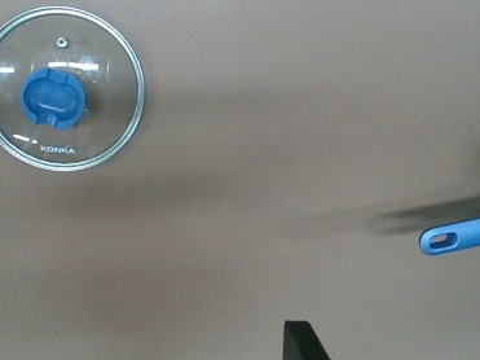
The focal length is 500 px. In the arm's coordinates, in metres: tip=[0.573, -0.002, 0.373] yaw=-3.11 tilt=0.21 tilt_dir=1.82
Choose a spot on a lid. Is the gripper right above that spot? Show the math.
Lid: pixel (60, 88)
Spot straight below the gripper: (142, 96)
Offset right in the image ≈ -0.076 m
Offset up in the image ≈ 0.019 m
Image right, in the arm's axes = (cos(yaw), sin(yaw)) = (cos(-3.11), sin(-3.11)) = (-1.000, -0.032)
Image up, in the arm's axes = (-sin(yaw), cos(yaw)) = (0.032, -1.000)
Move = offset right × image right + offset up × image up = -0.076 × (-1.000, -0.032) + 0.019 × (0.032, -1.000) = (0.077, -0.017) m
Target = tip + move = (0.573, -0.002) + (0.077, -0.017) = (0.650, -0.019) m
Distance to move = √(0.077² + (-0.017)²) = 0.079 m
Lined up (within 0.02 m)? 0.079 ≥ 0.02, so no
